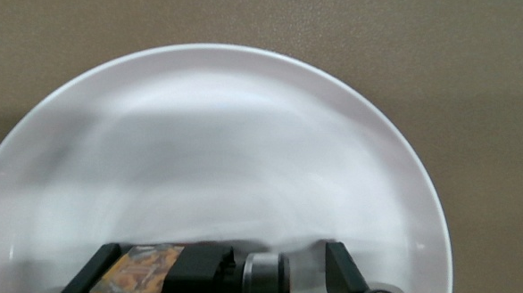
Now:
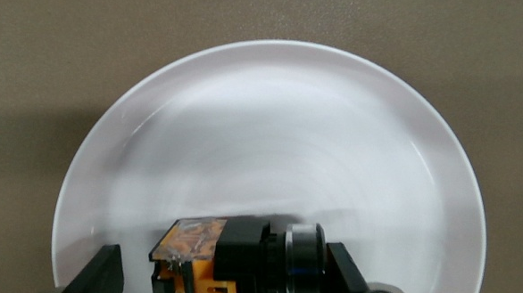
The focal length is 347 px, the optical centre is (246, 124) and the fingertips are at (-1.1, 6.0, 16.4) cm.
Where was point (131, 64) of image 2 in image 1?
[64, 66]
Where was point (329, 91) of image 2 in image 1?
[283, 103]
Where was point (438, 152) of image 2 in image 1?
[402, 176]
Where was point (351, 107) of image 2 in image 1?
[306, 121]
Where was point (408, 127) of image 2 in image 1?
[370, 148]
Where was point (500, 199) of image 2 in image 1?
[471, 230]
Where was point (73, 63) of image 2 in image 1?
out of view
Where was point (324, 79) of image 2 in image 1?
[277, 90]
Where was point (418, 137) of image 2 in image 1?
[381, 159]
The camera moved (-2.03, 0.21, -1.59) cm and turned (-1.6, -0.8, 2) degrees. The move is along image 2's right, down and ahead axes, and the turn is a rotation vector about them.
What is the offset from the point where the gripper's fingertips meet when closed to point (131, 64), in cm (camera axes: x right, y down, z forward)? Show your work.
Same point in image 1: (64, 66)
Lens distortion: small
Without the rotation = (64, 66) rotated by (1.6, 0.8, -2) degrees = (67, 63)
Parallax in x = 67 - 131 = -64 px
Pixels from centre = 67 - 246 = -179 px
Depth = (focal length * move right - pixels from centre * move ahead) / parallax = (347 * (-2.03) - (-179) * (-1.59)) / (-64) = (-704.41 - 284.61) / (-64) = -989.02 / (-64) = 15.5 cm
Right of the camera = (x - centre x) * depth / focal length = (131 - 246) * 15.5 / 347 = -5.1 cm
Down from the camera = (y - centre y) * depth / focal length = (64 - 124) * 15.5 / 347 = -2.7 cm
Offset = (right, down, depth) - fingertips = (-5.1, -2.7, 15.5) - (-1.1, 6.0, 16.4) = (-4.0, -8.7, -0.9) cm
Is that point where the fingertips would close? no
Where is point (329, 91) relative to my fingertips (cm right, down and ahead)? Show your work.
Same point in image 1: (283, 103)
Lens distortion: small
Without the rotation = (283, 103) rotated by (1.6, 0.8, -2) degrees = (287, 92)
Parallax in x = 287 - 329 = -42 px
Pixels from centre = 287 - 246 = 41 px
Depth = (focal length * move right - pixels from centre * move ahead) / parallax = (347 * (-2.03) - 41 * (-1.59)) / (-42) = (-704.41 - (-65.19)) / (-42) = -639.22 / (-42) = 15.2 cm
Right of the camera = (x - centre x) * depth / focal length = (329 - 246) * 15.2 / 347 = 3.6 cm
Down from the camera = (y - centre y) * depth / focal length = (91 - 124) * 15.2 / 347 = -1.4 cm
Offset = (right, down, depth) - fingertips = (3.6, -1.4, 15.2) - (-1.1, 6.0, 16.4) = (4.7, -7.4, -1.2) cm
Is that point where the fingertips would close? no
